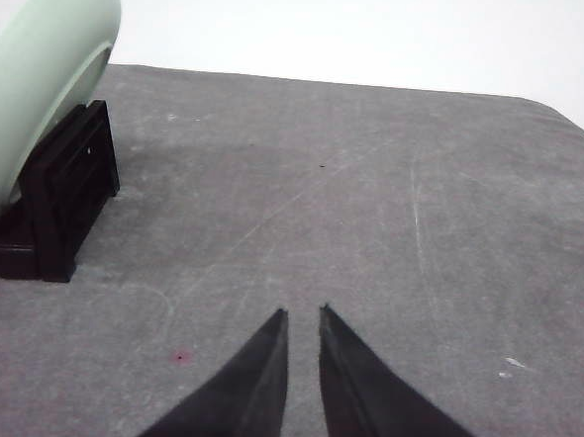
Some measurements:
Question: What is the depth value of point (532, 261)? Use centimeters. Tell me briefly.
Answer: Around 35.2 cm.

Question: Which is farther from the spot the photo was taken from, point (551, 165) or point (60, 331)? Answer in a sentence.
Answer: Point (551, 165) sits farther back.

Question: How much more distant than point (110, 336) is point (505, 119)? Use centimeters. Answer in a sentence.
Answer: I'd say 37.4 cm.

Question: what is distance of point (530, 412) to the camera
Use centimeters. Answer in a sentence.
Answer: The camera is 23.7 cm from point (530, 412).

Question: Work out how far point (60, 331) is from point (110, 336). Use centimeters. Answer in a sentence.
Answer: That's roughly 2.8 cm.

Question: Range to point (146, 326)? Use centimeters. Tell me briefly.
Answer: Depth: 26.6 cm.

